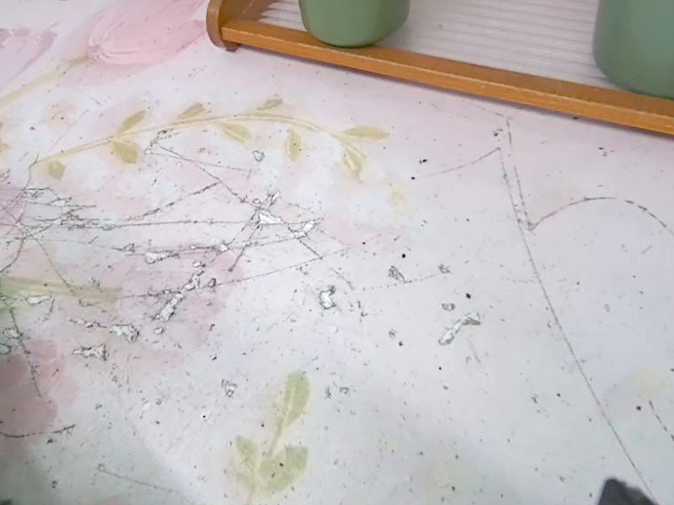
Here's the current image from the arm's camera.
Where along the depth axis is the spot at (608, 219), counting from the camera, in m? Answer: 0.32 metres
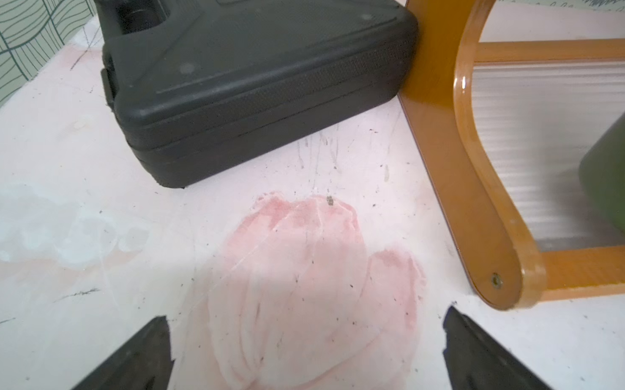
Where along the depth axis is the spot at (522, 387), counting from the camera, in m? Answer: 0.07 metres
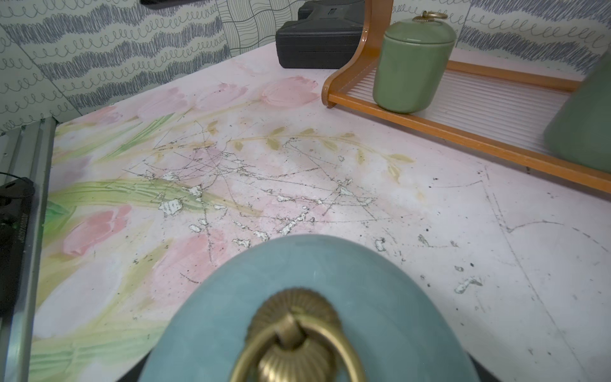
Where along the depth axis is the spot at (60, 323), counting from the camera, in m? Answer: 0.18 metres
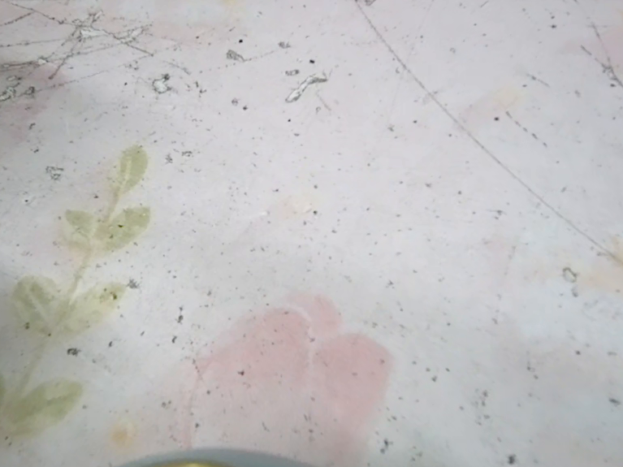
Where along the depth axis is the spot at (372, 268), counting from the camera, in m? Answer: 0.19 metres
